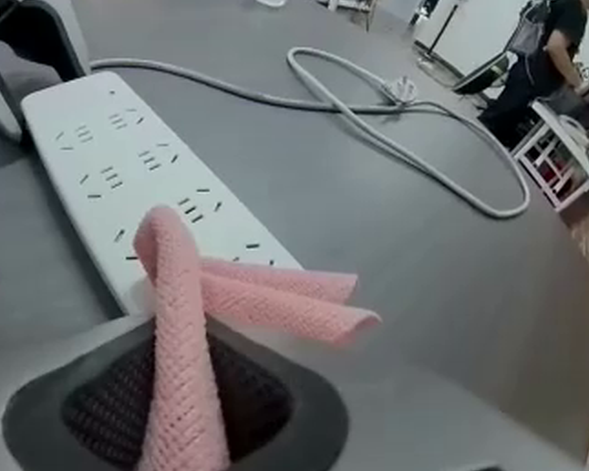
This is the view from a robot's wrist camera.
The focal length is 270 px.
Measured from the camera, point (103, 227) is 0.11 m away.
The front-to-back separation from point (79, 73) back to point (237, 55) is 0.16 m.
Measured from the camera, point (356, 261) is 0.21 m away.
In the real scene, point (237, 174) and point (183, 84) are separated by 0.13 m, point to point.
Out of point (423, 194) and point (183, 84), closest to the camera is point (183, 84).
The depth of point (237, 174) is 0.20 m.
